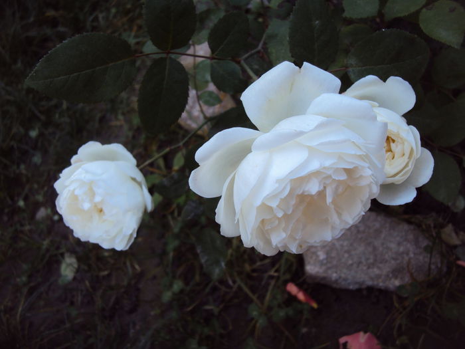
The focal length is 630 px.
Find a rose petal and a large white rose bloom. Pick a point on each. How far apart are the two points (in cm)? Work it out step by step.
Rose petal: at (285, 92), depth ~ 34.7 cm
Large white rose bloom: at (293, 163), depth ~ 32.6 cm
Difference in the image plane ~ 3.9 cm
Depth difference = 34.7 - 32.6 = 2.1 cm
Total distance = sqrt(difference in the image plane**2 + depth difference**2) = sqrt(3.9**2 + 2.1**2) = 4.4 cm
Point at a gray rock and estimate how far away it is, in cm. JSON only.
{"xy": [371, 256], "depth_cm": 59.5}
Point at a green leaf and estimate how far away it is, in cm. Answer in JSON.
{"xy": [85, 68], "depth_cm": 39.1}
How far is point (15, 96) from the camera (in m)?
0.77
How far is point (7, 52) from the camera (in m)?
0.79
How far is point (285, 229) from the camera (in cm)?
34.6
